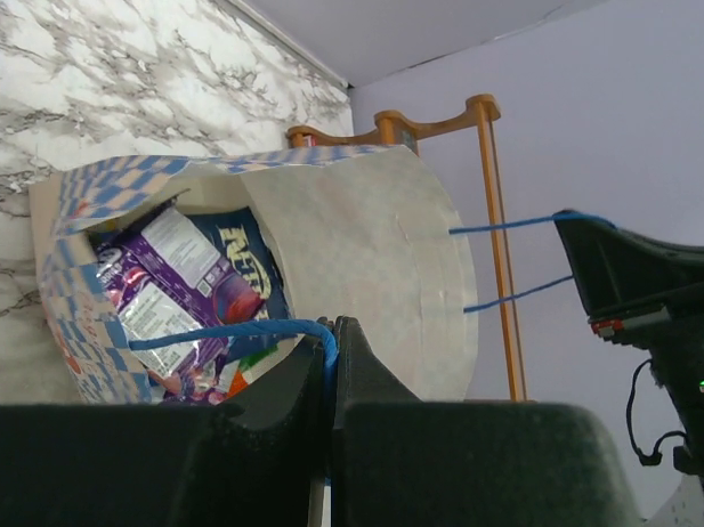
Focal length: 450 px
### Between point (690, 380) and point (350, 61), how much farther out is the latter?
0.597 m.

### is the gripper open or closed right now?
The gripper looks closed, with its black jaws meeting near the bottom centre.

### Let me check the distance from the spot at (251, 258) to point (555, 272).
0.575 m.

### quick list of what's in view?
checkered paper bag, snack packets, blue cord handles, wooden rack, marbled surface, second black robot arm

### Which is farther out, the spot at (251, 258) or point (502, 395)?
Point (502, 395).

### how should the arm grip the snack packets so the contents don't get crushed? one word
Gently

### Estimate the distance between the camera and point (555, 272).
0.793 m.

